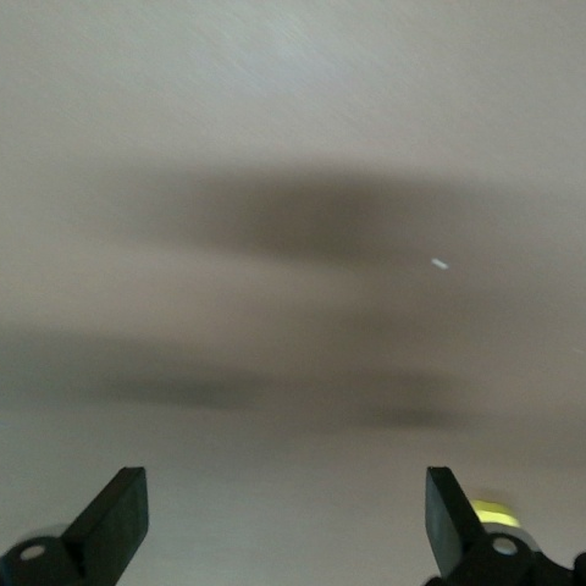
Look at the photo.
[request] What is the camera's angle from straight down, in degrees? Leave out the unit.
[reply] 20
